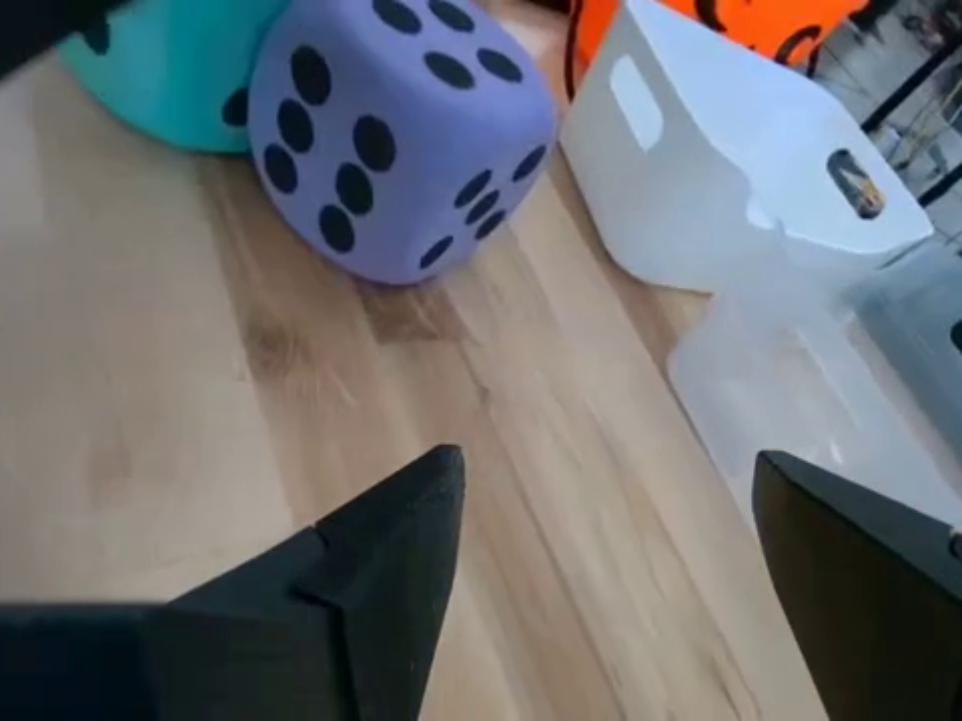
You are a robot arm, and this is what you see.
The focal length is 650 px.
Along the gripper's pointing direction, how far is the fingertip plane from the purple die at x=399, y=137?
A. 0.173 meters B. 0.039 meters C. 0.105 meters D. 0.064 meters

C

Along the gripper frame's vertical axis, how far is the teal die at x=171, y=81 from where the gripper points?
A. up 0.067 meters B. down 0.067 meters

A

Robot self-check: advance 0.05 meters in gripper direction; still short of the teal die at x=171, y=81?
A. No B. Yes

B

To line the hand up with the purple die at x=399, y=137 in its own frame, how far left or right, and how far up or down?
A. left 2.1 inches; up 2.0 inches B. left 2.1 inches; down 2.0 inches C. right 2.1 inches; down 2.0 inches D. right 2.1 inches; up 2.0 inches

A

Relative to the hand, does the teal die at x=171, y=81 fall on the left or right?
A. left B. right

A

